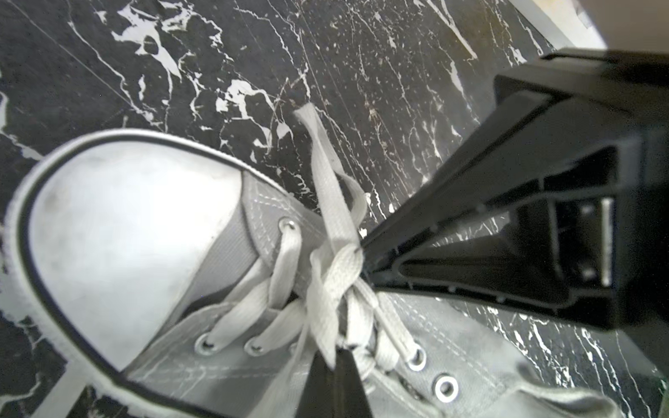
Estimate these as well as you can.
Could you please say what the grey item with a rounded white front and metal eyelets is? A sneaker.
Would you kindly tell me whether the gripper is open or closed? It looks open.
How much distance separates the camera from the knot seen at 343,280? 10.5 centimetres
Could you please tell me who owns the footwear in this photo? Sorry, the photo can't show that.
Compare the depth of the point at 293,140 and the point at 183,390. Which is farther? the point at 293,140
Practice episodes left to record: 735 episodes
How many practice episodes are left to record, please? 735 episodes.
